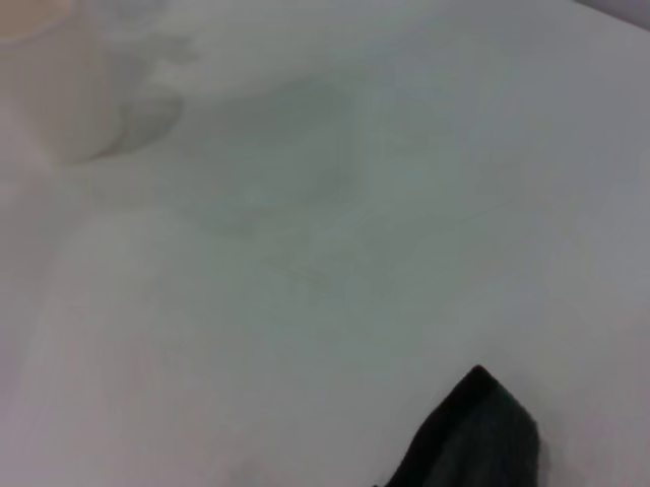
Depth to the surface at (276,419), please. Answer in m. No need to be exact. 0.23 m
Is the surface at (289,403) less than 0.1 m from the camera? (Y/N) N
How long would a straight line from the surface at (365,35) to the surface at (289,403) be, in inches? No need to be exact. 10 in
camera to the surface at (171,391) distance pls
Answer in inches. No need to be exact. 10 in
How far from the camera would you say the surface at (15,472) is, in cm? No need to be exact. 23 cm
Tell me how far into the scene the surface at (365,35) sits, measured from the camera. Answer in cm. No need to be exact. 40 cm
